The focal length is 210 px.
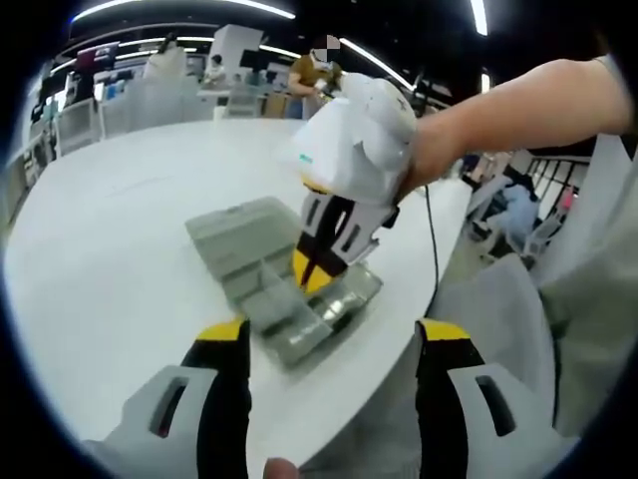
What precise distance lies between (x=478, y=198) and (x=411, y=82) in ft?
13.992

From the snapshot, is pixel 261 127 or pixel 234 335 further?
pixel 261 127

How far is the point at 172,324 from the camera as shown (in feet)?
0.573

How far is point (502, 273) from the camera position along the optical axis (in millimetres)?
229

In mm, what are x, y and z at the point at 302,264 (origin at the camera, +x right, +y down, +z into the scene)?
(-26, 33, 212)

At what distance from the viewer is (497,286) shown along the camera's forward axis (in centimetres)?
22.5

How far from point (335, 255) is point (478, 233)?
2.948m

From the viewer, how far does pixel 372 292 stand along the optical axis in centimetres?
24.5

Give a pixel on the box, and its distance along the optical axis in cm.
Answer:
(299,324), 23.4 cm

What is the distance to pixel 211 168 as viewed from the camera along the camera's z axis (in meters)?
0.468

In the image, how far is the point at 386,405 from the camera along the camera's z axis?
0.182 metres

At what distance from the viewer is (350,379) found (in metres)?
0.193

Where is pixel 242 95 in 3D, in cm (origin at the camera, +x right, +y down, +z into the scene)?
(-118.4, -189.7, 230.8)

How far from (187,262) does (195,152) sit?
45.0 centimetres

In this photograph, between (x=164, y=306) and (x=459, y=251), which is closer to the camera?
(x=164, y=306)

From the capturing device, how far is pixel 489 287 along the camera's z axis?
0.240 metres

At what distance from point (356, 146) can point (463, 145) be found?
0.137 m

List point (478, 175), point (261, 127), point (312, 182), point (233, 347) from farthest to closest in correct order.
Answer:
1. point (478, 175)
2. point (261, 127)
3. point (312, 182)
4. point (233, 347)
